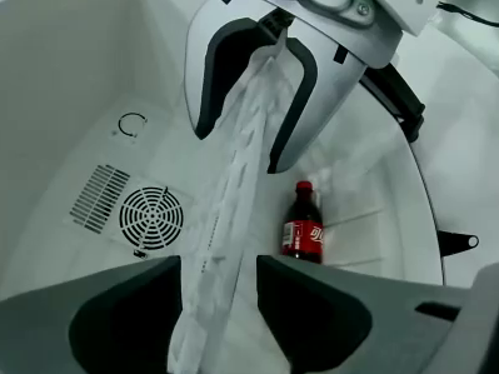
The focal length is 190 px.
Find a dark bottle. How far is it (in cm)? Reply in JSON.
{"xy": [304, 218], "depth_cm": 26.5}
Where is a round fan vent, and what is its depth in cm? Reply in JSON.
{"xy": [150, 213], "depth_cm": 22.5}
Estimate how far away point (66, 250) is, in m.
0.17
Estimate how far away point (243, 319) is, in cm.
21.2
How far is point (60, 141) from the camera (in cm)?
18.8
